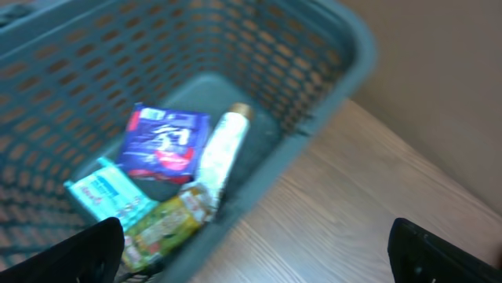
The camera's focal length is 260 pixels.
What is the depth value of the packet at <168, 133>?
41.1cm.
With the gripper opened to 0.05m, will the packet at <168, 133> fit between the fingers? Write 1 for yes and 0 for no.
0
